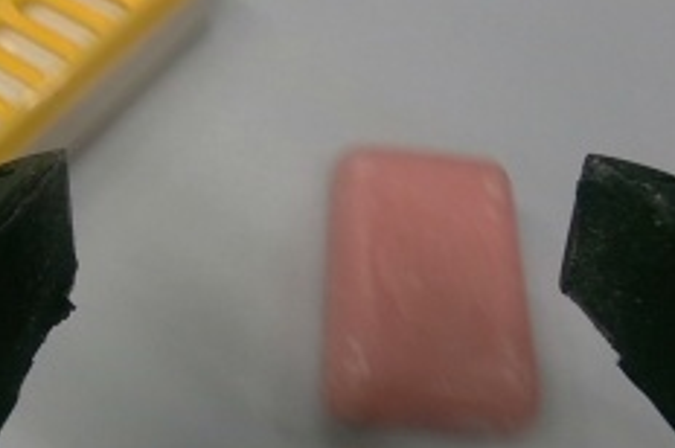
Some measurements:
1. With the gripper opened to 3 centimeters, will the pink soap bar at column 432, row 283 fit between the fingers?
no
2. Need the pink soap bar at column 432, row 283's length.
Around 7.6 centimeters, longest side.
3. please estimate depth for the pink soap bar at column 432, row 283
About 16.3 centimeters from the camera.
